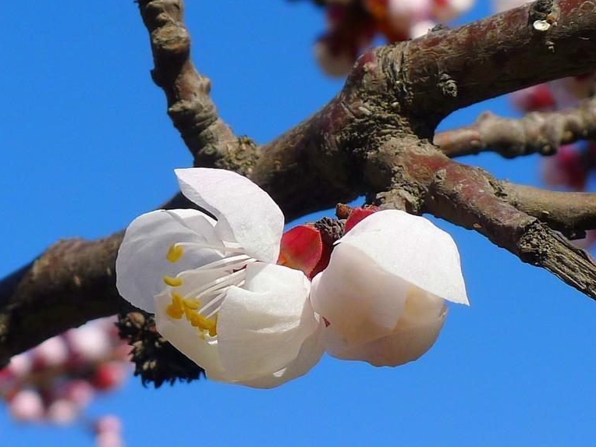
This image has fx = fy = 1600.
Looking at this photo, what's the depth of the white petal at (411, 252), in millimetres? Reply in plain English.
The distance between the lens and the white petal at (411, 252) is 148 millimetres.

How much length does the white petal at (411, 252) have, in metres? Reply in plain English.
At full length, the white petal at (411, 252) measures close to 0.012 metres.

